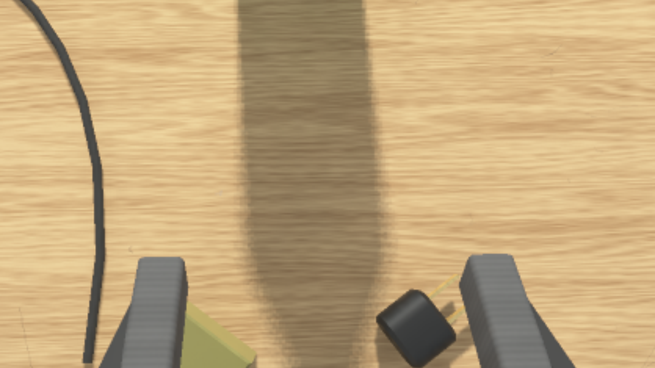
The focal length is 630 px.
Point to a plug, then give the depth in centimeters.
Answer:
(419,326), 25.9 centimeters

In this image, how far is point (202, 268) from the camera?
281 millimetres

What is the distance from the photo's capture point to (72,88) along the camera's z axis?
0.286m

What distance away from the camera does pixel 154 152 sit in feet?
0.942

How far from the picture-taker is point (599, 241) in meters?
0.294

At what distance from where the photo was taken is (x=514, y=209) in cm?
29.4

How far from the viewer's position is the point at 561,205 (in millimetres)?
295

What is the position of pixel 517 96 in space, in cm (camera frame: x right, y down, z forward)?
(8.9, -4.1, 30.2)

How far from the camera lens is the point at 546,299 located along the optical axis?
28.8 cm

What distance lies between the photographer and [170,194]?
0.934 ft

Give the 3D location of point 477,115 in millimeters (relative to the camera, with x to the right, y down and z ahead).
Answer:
(69, -32, 300)
